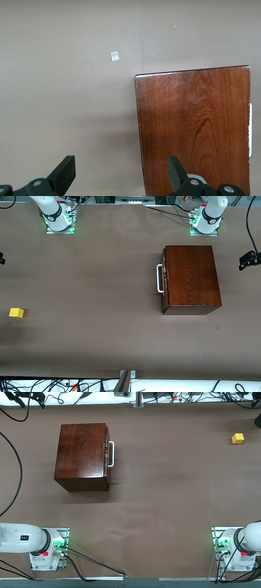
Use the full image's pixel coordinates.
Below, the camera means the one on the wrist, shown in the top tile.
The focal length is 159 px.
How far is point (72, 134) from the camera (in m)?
0.581
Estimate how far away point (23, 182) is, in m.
0.601
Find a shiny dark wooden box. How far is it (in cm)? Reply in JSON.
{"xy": [195, 130], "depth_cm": 36.9}
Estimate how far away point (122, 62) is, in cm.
55.1
